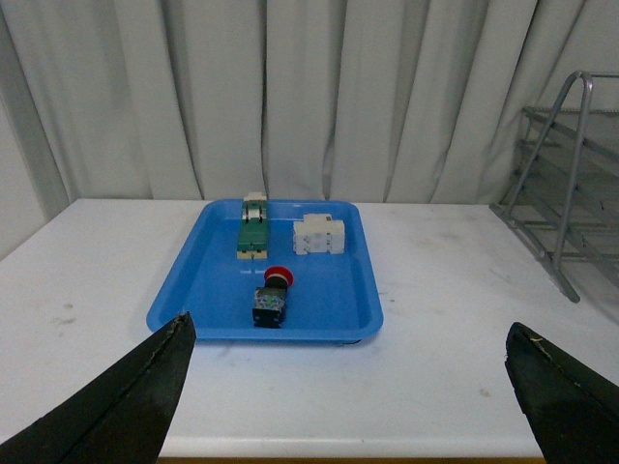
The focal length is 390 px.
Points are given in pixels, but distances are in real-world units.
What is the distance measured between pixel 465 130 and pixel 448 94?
0.223ft

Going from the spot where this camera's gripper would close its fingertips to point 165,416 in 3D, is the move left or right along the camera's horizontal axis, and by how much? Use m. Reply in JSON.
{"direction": "left", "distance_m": 0.041}

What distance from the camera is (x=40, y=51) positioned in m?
0.589

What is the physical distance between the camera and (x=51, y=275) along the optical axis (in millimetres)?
536

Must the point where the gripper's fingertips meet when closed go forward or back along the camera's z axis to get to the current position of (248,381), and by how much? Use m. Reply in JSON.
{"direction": "forward", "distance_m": 0.295}

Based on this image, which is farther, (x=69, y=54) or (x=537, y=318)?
(x=69, y=54)

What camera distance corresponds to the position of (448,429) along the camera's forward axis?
0.359 meters

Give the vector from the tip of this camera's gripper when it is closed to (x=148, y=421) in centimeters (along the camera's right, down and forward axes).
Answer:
(-4.2, 1.7, -2.3)

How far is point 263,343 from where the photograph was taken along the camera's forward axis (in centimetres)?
44.1

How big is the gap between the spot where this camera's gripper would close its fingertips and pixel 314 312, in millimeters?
394

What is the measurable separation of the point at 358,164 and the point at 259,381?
43.3 centimetres

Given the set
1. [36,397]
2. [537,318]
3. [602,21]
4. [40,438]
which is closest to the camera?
[40,438]

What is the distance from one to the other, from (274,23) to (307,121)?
155 millimetres

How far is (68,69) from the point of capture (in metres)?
0.606

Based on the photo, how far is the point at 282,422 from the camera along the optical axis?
1.178 feet

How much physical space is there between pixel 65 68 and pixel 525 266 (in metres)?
0.786

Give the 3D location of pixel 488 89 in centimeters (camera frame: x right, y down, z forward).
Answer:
(29.0, -23.9, 61.8)

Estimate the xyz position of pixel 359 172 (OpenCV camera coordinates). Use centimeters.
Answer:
(9.2, -11.9, 70.6)

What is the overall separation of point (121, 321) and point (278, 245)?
0.827 ft

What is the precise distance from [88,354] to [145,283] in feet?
0.411

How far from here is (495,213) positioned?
0.746 m

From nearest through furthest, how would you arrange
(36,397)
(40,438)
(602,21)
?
1. (40,438)
2. (36,397)
3. (602,21)

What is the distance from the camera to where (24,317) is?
1.525 feet

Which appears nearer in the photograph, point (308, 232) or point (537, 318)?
point (537, 318)

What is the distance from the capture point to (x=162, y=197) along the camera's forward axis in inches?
28.60

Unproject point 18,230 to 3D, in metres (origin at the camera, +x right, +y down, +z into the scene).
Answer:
(-0.471, -0.011, 0.620)
